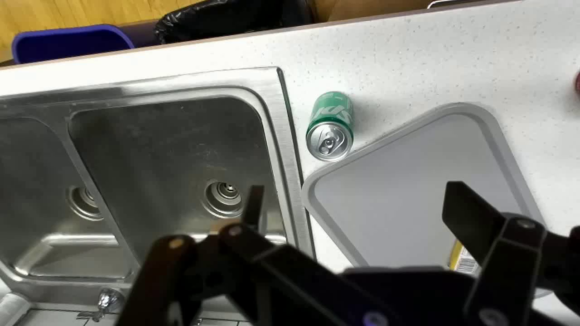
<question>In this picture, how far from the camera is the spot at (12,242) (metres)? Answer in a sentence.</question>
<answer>Relative to the camera, the spot at (12,242) sits at a depth of 0.856 metres.</answer>
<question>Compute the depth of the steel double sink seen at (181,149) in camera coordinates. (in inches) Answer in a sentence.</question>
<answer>The distance from the camera to the steel double sink seen at (181,149) is 28.3 inches.</answer>
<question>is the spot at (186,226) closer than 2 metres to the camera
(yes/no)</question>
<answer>Yes.</answer>
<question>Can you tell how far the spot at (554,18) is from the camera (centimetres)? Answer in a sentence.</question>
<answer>The spot at (554,18) is at a depth of 37.9 centimetres.</answer>
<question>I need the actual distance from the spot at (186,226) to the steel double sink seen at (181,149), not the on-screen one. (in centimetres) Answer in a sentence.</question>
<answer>Taking depth into account, the spot at (186,226) and the steel double sink seen at (181,149) are 22.4 centimetres apart.</answer>
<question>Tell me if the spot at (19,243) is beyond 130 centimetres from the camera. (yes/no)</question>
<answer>No.</answer>
